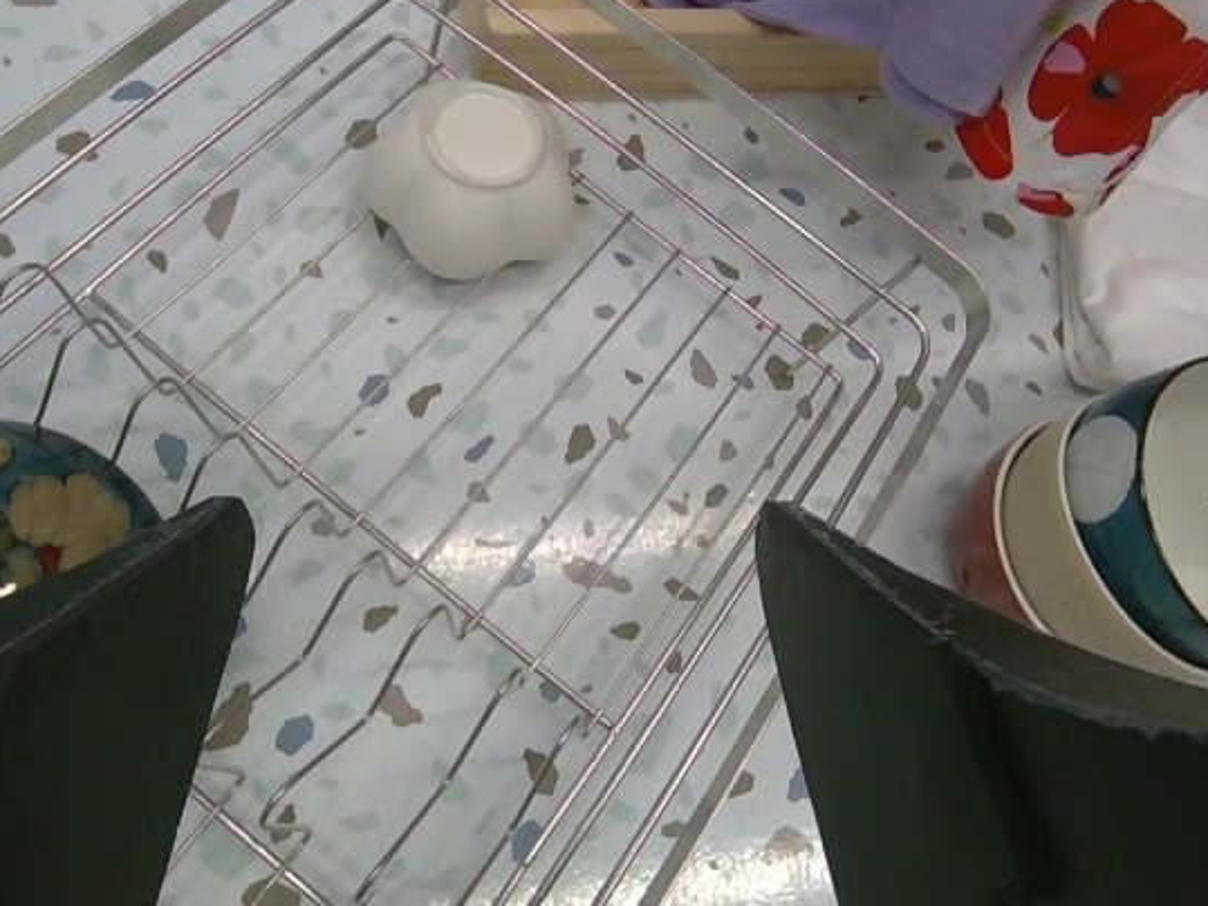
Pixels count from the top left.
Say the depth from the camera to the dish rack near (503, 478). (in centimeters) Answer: 38.9cm
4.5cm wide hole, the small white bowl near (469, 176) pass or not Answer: nope
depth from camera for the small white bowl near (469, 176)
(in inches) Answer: 14.3in
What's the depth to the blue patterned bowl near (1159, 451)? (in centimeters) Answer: 30.1cm
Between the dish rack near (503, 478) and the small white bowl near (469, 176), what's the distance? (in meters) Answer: 0.132m
